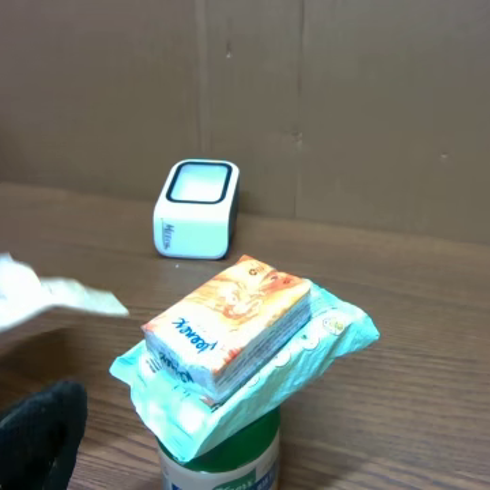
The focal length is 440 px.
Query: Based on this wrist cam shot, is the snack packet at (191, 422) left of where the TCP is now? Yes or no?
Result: Yes
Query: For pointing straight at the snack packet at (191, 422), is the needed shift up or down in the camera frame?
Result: Down
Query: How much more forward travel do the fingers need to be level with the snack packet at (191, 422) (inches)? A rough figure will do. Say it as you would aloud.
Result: Three inches
